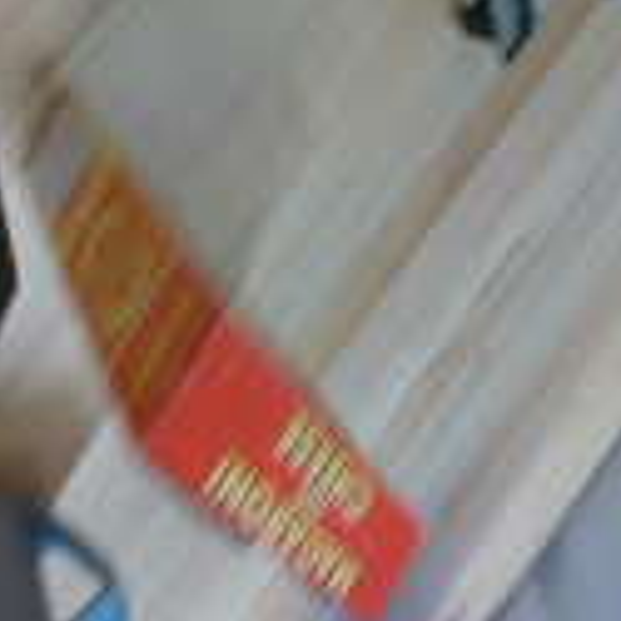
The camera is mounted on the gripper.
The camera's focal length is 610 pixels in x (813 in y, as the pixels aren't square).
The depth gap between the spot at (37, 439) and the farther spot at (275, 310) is 65 millimeters.
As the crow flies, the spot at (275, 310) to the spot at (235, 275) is 34 millimeters.
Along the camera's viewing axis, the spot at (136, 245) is 182 millimeters out.
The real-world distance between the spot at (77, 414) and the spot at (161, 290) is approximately 166 millimeters.
